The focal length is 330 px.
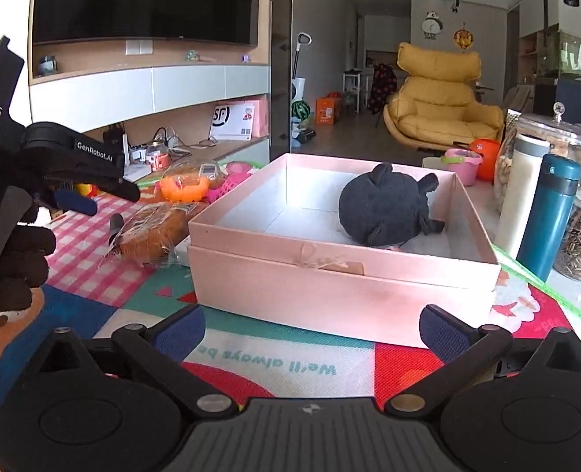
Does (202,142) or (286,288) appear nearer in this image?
(286,288)

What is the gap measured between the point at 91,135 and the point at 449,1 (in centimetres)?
541.7

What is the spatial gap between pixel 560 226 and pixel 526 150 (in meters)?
0.15

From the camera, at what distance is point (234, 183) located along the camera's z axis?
1.222 feet

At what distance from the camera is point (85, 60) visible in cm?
97.0

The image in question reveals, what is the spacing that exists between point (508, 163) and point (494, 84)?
4.86 metres

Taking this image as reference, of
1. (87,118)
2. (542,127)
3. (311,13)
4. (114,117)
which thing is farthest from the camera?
(311,13)

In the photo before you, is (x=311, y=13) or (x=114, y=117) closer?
(x=114, y=117)

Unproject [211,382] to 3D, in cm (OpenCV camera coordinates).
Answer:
(-4.7, 8.6, 17.7)

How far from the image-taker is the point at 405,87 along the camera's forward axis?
2054 millimetres

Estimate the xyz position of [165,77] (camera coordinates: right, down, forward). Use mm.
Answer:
(-550, -677, 1229)

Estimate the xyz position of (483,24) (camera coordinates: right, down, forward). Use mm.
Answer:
(3014, -3368, 3734)

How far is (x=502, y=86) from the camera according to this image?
3977 millimetres

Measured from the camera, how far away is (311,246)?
0.613 feet

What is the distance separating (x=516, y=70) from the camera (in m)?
3.52

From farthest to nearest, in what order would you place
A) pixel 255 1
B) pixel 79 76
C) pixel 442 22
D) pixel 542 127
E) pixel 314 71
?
pixel 442 22 > pixel 314 71 > pixel 255 1 > pixel 79 76 > pixel 542 127

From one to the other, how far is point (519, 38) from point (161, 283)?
539.6 centimetres

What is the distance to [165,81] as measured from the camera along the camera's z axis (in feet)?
4.07

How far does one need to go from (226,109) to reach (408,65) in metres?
1.33

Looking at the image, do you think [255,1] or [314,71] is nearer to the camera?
[255,1]

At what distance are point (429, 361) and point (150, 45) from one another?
163.3cm

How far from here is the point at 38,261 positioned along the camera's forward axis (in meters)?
0.17

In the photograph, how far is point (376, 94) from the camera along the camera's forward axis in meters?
3.67
